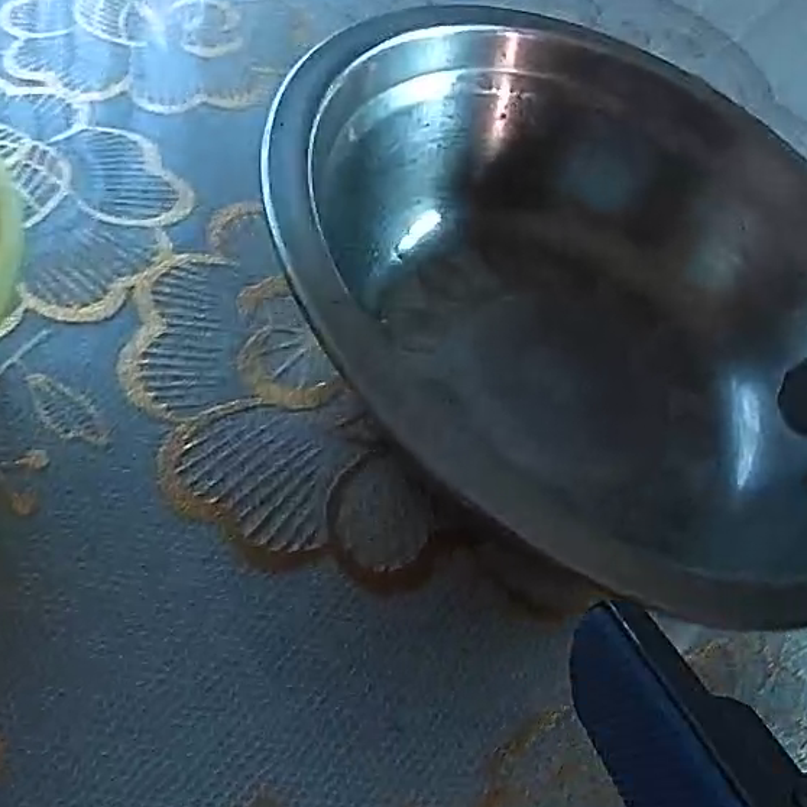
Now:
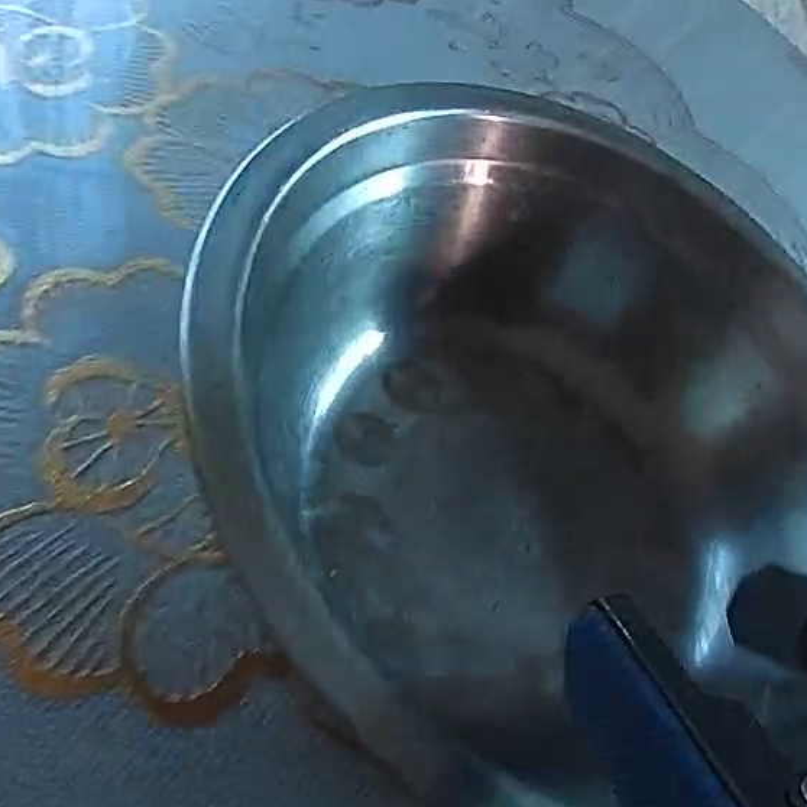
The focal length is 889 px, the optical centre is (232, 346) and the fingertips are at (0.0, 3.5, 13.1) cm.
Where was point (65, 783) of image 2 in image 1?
[284, 648]
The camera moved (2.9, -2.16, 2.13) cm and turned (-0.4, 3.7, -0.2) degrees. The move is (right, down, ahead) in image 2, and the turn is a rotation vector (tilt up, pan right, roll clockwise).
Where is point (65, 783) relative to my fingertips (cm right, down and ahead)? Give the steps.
Same point in image 1: (284, 648)
Lens distortion: too large to triangulate
Depth by eye ~ 14.3 cm
Right of the camera ~ -3.0 cm
Down from the camera ~ 7.8 cm
From the fingertips = (right, down, depth) - fingertips = (-3.0, 7.8, 14.3) - (0.0, 3.5, 13.1) = (-3.0, 4.3, 1.2) cm
Between the fingers? no
